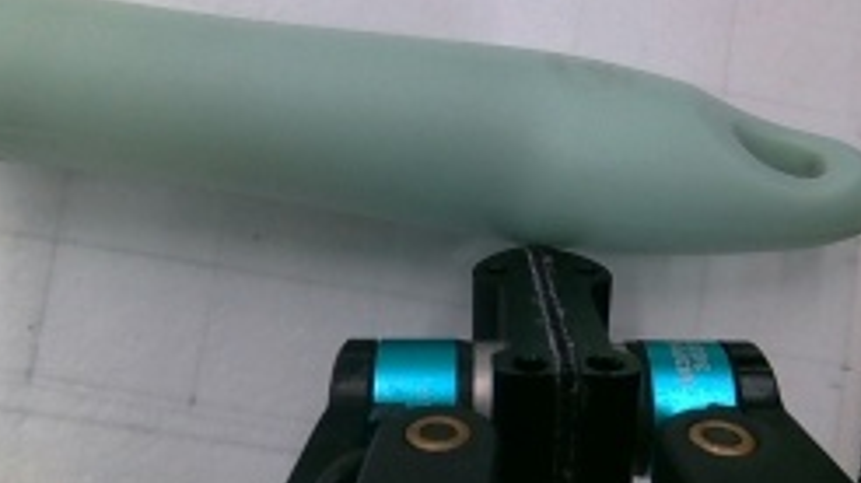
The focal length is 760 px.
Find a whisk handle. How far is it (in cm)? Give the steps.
Location: (316, 120)
Edge pixels: (361, 214), (387, 37)
Apparent span = sqrt((387 - 361)**2 + (214 - 37)**2) = 179 px
Actual span ~ 2.4 cm
Depth = focal length * actual span / apparent span = 760 * 2.4 / 179 = 10.2 cm
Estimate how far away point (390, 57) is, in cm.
10.0
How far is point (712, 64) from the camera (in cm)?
11.7
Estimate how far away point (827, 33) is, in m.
0.118
